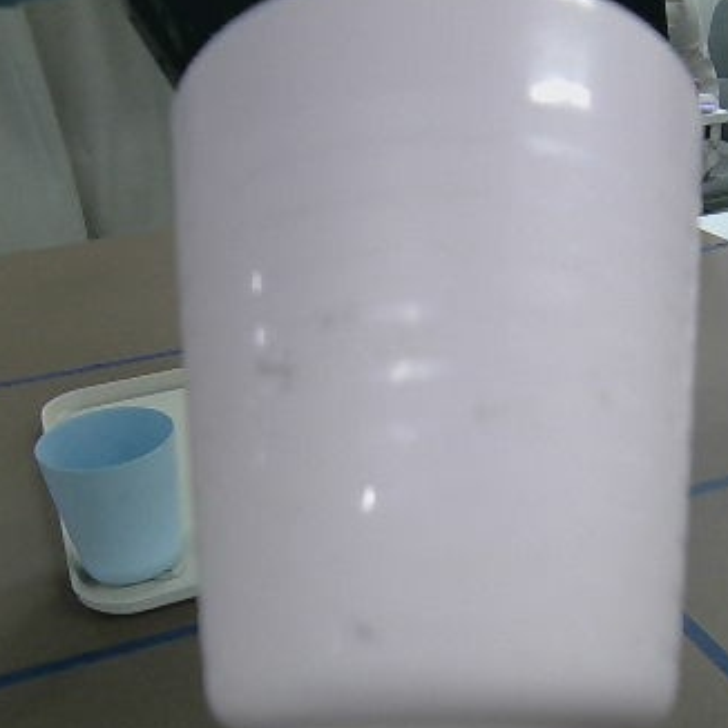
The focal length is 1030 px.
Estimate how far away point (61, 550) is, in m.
0.640
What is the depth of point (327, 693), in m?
0.134
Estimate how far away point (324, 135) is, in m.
0.144
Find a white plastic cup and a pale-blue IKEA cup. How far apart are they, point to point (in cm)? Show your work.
White plastic cup: at (436, 161), depth ≈ 14.2 cm
Pale-blue IKEA cup: at (119, 525), depth ≈ 58.1 cm
Difference across the image ≈ 19.9 cm
Depth difference = 58.1 − 14.2 = 43.9 cm
Distance = √(difference across the image² + depth difference²) = √(19.9² + 43.9²) = 48.2 cm
